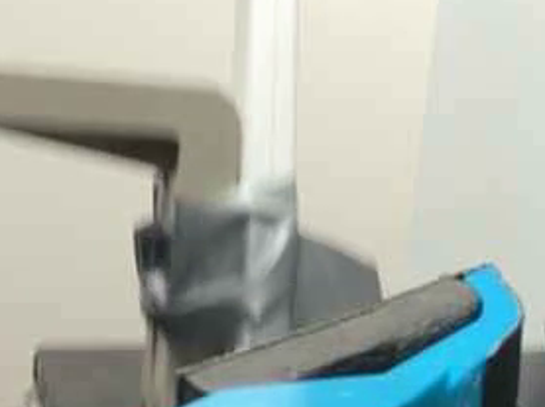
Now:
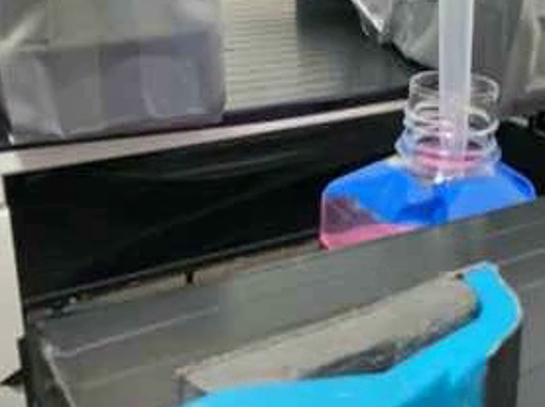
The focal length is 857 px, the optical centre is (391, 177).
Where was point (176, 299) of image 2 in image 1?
out of view
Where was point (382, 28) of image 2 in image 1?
out of view
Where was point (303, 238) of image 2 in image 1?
out of view
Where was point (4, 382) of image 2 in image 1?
out of view
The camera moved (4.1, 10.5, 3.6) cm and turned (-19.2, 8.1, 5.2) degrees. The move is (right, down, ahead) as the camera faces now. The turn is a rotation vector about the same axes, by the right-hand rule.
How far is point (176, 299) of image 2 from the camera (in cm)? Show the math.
Same point in image 1: out of view, so can't triangulate
Depth by eye ≈ 22.6 cm
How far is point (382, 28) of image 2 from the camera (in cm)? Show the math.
Same point in image 1: out of view, so can't triangulate
Depth by eye ≈ 50.0 cm
